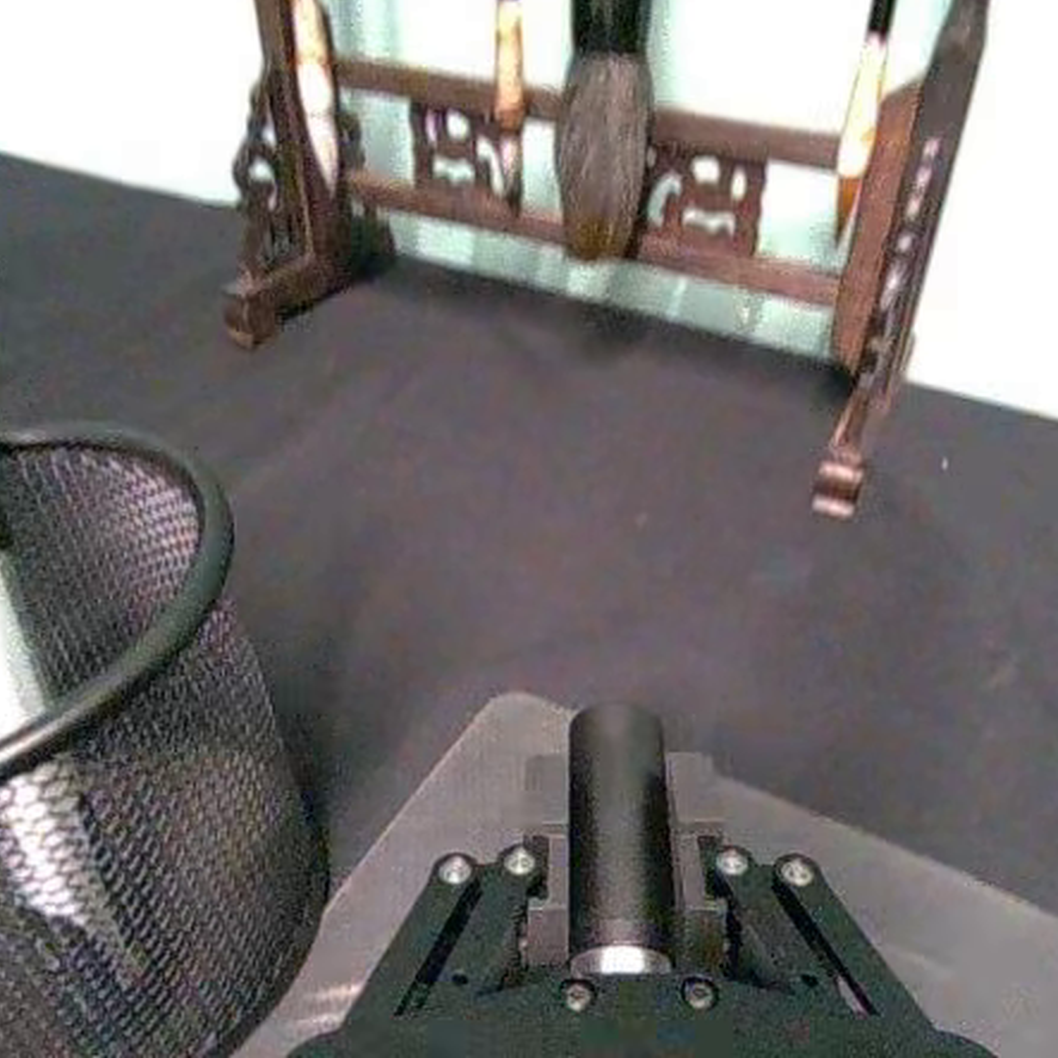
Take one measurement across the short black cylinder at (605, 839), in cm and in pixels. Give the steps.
Actual size ≈ 1.5 cm
Opposite edges: (569, 839), (669, 839)
Apparent size = 669 - 569 = 100 px
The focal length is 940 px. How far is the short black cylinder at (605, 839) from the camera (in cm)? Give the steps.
Distance from the camera = focal length × actual size / apparent size = 940 × 1.5 / 100 = 14.1 cm
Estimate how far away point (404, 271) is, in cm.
45.1
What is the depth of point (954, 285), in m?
0.346
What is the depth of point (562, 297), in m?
0.429
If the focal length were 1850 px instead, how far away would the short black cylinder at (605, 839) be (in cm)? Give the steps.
Distance from the camera = focal length × actual size / apparent size = 1850 × 1.5 / 100 = 27.8 cm
